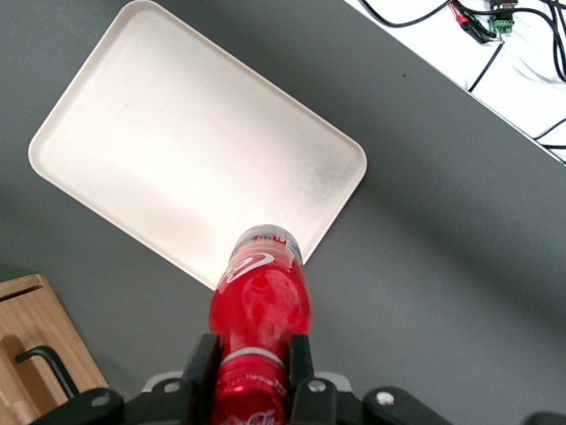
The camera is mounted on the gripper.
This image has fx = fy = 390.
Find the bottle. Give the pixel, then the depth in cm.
<260, 299>, 16 centimeters
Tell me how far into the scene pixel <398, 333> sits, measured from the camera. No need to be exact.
54 centimeters
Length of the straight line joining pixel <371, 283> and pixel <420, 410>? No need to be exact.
45 centimeters
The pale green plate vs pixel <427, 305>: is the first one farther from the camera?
not in this picture
